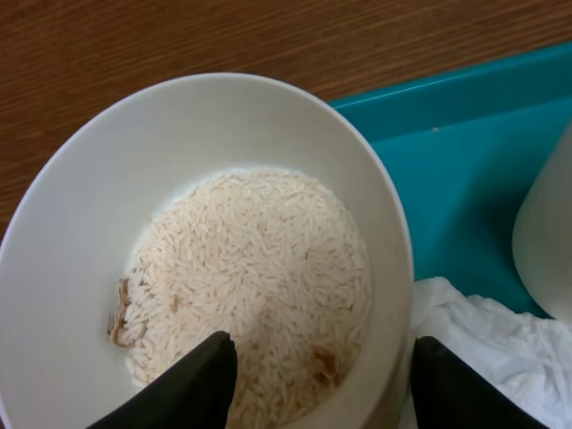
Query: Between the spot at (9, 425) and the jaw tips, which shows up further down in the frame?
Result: The spot at (9, 425).
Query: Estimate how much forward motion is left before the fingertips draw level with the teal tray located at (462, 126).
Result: 8.2 centimeters.
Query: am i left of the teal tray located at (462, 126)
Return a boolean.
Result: True
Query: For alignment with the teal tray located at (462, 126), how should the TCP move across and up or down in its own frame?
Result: Right: 5.5 centimeters; up: 3.6 centimeters.
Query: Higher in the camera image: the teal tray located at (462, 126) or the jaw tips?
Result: The teal tray located at (462, 126).
